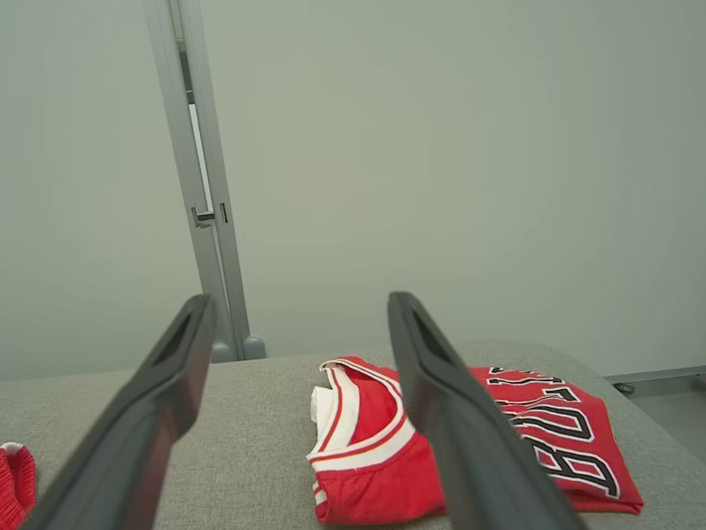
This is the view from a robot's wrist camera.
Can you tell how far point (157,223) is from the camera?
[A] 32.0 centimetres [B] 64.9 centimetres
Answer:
B
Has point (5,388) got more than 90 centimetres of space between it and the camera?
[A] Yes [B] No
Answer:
B
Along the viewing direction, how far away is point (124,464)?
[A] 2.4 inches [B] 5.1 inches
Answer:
A
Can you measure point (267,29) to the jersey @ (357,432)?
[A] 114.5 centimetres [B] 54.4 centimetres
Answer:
B
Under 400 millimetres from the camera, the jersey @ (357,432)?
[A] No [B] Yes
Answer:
B
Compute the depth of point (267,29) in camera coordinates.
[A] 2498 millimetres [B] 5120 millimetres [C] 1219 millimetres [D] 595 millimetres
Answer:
D
